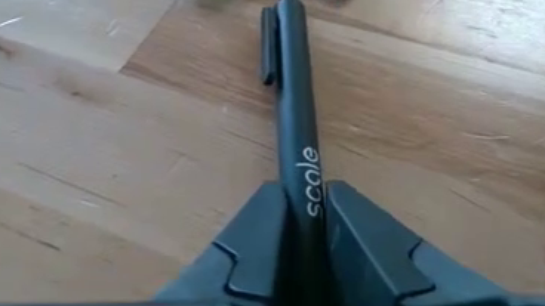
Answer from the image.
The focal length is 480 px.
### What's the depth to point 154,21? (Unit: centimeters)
14.5 cm

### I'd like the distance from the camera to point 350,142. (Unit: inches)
4.8 in

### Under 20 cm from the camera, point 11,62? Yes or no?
yes

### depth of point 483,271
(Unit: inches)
4.1 in

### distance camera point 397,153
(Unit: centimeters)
11.9 cm

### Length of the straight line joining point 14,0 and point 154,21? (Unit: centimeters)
4.9 cm

